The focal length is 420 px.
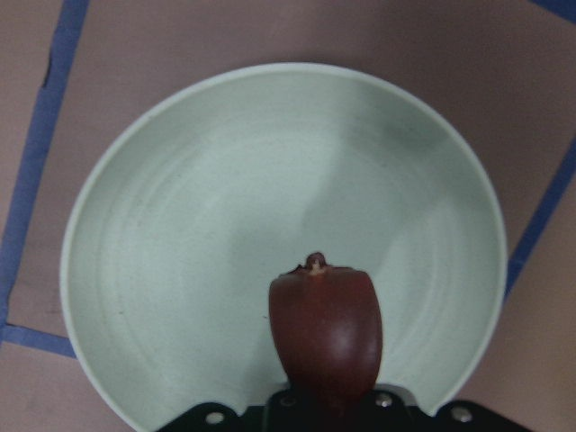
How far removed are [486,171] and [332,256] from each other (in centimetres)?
8.8

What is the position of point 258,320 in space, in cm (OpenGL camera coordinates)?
(-1.7, -5.4, -21.3)

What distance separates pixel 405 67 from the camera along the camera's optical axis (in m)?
0.191

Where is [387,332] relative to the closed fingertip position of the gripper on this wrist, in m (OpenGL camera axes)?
(0.039, -0.004, -0.062)

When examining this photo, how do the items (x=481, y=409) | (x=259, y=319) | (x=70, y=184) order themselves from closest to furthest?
(x=481, y=409) < (x=70, y=184) < (x=259, y=319)

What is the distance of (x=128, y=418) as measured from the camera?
0.195 metres

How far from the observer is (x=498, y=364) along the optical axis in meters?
0.238

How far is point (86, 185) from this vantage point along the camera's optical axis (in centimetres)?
16.4

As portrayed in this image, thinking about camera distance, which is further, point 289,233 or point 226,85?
point 289,233

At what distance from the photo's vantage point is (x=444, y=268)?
0.693ft

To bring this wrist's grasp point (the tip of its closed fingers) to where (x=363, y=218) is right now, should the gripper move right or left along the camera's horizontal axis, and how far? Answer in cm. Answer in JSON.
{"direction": "right", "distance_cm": 2.3}

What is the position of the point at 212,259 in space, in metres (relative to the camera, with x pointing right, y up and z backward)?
(-0.038, -0.022, -0.203)

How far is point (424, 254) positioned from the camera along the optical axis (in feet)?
0.695

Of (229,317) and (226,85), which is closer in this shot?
(226,85)

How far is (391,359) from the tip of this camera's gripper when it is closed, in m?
0.079

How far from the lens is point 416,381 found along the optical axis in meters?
0.219

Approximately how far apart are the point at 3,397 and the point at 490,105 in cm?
28.8

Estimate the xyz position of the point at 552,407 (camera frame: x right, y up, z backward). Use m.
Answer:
(0.157, -0.116, -0.249)

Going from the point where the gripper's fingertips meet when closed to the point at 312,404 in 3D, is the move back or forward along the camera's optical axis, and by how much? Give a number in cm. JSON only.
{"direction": "back", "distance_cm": 4.6}

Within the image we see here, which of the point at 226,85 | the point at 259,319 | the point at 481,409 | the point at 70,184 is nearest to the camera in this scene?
the point at 481,409

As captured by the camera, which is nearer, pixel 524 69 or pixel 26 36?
pixel 26 36

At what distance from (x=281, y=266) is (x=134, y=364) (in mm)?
86

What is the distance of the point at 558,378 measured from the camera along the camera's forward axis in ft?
0.802

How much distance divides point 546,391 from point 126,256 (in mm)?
249

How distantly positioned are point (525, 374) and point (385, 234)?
0.415 feet

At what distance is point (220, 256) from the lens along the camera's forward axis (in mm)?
203

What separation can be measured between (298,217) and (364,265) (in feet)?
0.141
